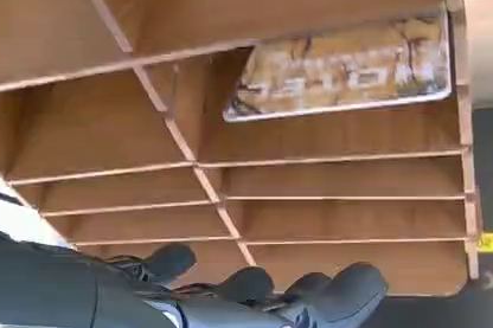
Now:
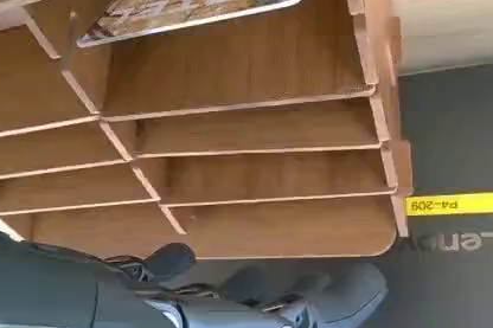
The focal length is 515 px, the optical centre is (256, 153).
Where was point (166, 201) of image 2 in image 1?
[245, 239]
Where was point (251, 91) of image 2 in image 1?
[346, 145]
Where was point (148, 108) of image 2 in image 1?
[243, 157]
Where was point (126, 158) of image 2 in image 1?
[213, 199]
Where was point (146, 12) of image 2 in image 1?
[286, 90]
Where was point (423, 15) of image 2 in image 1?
[481, 58]
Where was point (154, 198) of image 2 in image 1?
[234, 236]
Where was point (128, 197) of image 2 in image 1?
[207, 233]
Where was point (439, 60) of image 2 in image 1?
[490, 98]
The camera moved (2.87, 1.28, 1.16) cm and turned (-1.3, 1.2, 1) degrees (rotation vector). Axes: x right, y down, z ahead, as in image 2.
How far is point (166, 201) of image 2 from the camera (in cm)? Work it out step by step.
In image 1: (245, 239)
Lens distortion: small
With the camera's turn undone = (245, 239) rotated by (1.3, -1.2, -1) degrees = (236, 227)
Shift in x = 236 - 166 = 70 px
Pixels from centre = 236 - 256 = -20 px
Depth = (focal length × move right - pixels from centre × move ahead) / shift = (515 × 2.87 - (-20) × 1.16) / 70 = (1478.05 - (-23.2)) / 70 = 1501.25 / 70 = 21.4 cm
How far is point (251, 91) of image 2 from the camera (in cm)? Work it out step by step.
In image 1: (346, 145)
Lens distortion: small
With the camera's turn undone = (346, 145) rotated by (1.3, -1.2, -1) degrees = (335, 132)
Shift in x = 335 - 251 = 84 px
Pixels from centre = 335 - 256 = 79 px
Depth = (focal length × move right - pixels from centre × move ahead) / shift = (515 × 2.87 - 79 × 1.16) / 84 = (1478.05 - 91.64) / 84 = 1386.41 / 84 = 16.5 cm
